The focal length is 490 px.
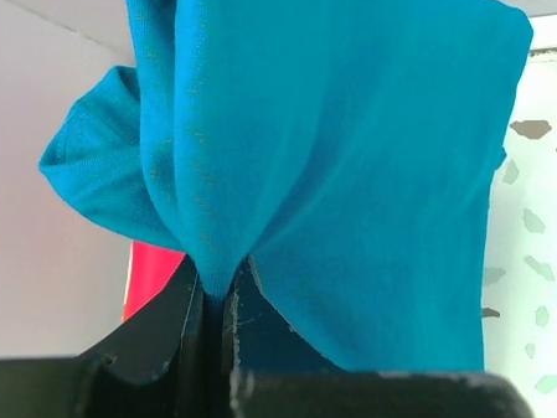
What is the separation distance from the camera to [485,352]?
0.294 meters

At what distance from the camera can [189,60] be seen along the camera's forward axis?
11.0cm

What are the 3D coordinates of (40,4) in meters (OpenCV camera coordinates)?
(-0.191, -0.164, 0.364)

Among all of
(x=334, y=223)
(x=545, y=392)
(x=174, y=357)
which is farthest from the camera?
(x=545, y=392)

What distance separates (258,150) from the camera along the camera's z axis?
12.2cm

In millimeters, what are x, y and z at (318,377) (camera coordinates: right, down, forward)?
(3, 12, 35)

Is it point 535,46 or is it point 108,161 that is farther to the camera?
point 535,46

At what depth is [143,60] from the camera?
0.119m

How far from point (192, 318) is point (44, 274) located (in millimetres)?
378

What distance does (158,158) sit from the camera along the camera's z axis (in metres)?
0.118

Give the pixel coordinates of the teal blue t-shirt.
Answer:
(314, 124)

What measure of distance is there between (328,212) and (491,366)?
189 mm

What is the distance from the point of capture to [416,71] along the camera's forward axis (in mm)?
185

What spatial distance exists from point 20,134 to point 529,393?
403 millimetres

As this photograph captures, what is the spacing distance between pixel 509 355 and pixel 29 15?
430mm

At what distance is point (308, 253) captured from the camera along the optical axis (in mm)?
161

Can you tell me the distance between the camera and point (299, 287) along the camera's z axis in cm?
15.8

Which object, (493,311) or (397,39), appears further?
(493,311)
